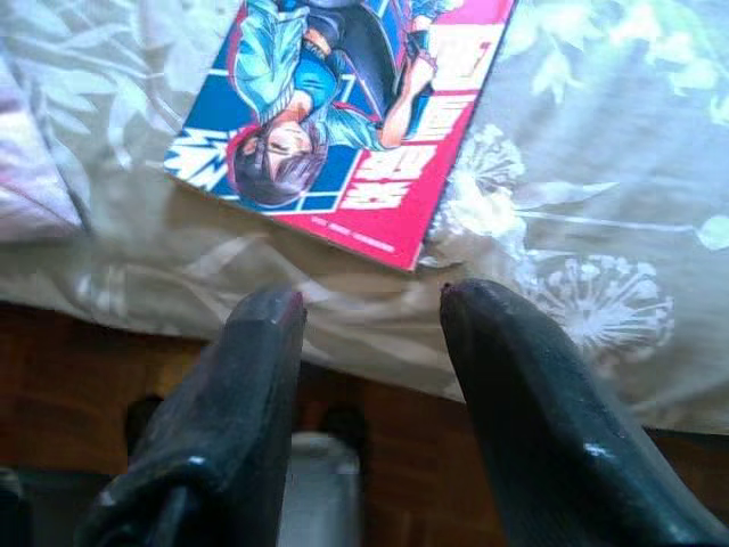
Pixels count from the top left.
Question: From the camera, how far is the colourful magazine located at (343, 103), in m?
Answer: 0.257

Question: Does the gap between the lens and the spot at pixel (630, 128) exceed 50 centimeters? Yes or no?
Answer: No.

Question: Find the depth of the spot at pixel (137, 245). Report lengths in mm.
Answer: 272

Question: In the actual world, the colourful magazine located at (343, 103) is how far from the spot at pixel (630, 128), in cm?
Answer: 17.1

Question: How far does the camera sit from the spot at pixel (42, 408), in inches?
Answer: 32.7

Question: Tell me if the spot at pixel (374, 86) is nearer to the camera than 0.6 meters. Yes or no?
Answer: Yes.

